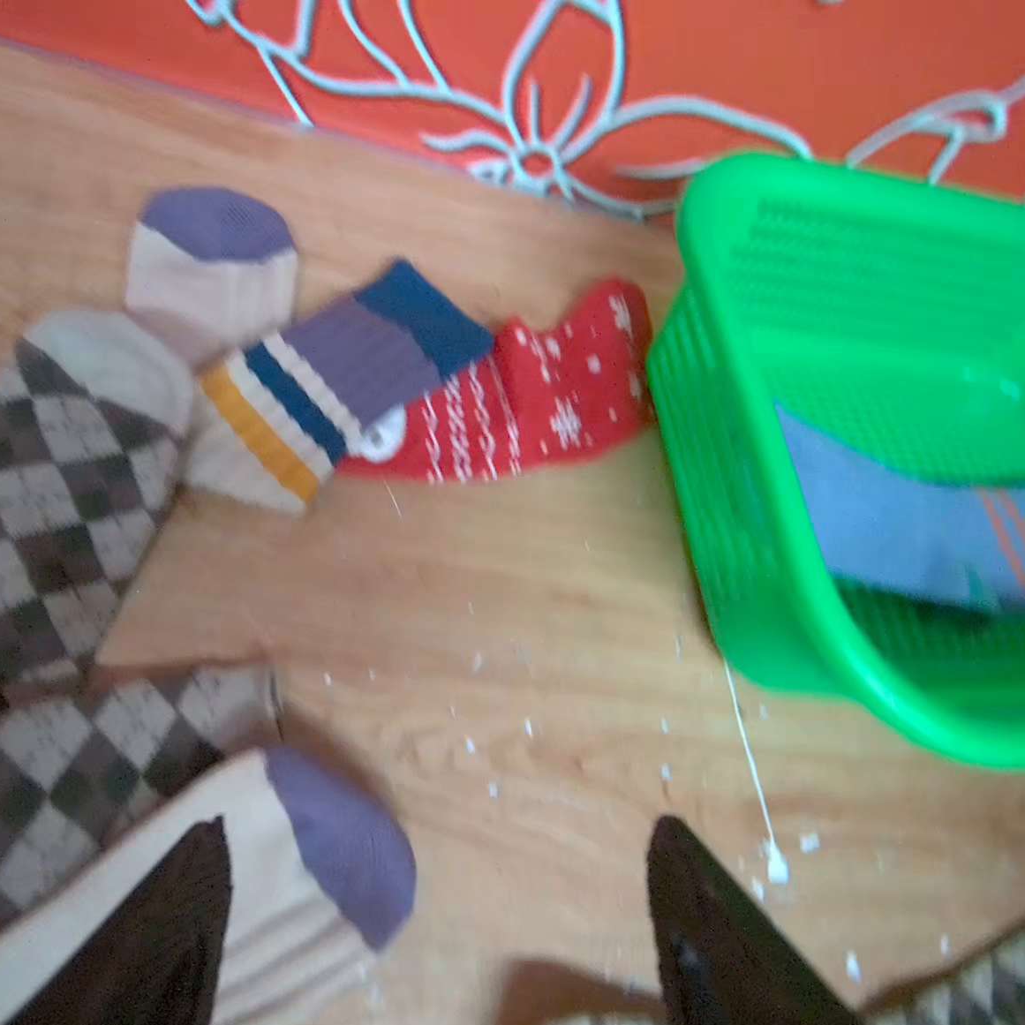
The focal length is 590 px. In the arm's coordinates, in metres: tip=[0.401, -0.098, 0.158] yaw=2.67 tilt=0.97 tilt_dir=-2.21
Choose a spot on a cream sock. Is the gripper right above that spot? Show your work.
Cream sock: at (305, 862)
Going straight down, the gripper lands at: (343, 846)
Error right in the picture: about -0.011 m
Error up in the picture: about -0.005 m
Picture right, in the arm's axes = (cos(yaw), sin(yaw)) = (cos(2.67), sin(2.67)) = (-0.891, 0.454)
Picture up, in the arm's axes = (-sin(yaw), cos(yaw)) = (-0.454, -0.891)
Move = error right * picture right + error up * picture up = -0.011 * (-0.891, 0.454) + (-0.005) * (-0.454, -0.891) = (0.012, -0.001) m
Target = tip + move = (0.401, -0.098) + (0.012, -0.001) = (0.413, -0.099) m
Length of the move = sqrt(0.012^2 + (-0.001)^2) = 0.012 m
Lined up (within 0.02 m)? 0.012 < 0.02, so yes
